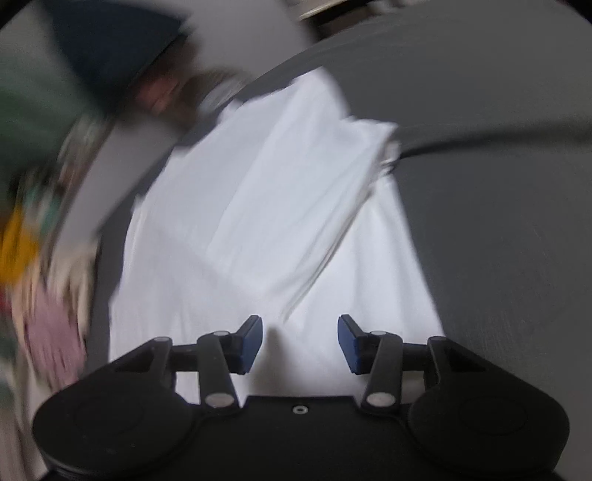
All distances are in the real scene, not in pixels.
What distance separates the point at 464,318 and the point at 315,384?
88 mm

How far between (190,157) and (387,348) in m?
0.383

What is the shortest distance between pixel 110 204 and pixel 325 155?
121.6cm

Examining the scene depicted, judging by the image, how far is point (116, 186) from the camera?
1089 mm

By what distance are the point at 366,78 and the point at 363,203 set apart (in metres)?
0.149

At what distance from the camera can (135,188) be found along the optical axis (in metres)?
0.531

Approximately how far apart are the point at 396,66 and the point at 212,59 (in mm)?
1468

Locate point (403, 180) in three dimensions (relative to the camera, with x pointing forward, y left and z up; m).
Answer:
(0.162, -0.065, 0.050)

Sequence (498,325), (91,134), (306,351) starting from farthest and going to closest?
(91,134), (306,351), (498,325)

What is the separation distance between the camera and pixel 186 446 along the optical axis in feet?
0.133

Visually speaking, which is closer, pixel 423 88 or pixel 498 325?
pixel 498 325

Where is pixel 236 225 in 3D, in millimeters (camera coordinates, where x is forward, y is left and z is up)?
(234, 55, 30)

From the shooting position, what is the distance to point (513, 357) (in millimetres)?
94

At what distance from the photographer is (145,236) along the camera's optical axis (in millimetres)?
358

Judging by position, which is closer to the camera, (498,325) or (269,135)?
(498,325)

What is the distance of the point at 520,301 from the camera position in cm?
10.1

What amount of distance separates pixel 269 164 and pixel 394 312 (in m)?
0.170

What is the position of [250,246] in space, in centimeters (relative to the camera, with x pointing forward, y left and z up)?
(21.4, 3.9, 1.0)

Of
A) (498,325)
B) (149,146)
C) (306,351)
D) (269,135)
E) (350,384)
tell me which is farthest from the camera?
(149,146)

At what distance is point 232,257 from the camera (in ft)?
0.726

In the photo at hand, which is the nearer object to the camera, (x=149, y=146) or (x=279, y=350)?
(x=279, y=350)

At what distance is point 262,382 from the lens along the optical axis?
0.543 feet

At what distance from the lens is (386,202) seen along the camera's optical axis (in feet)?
0.531
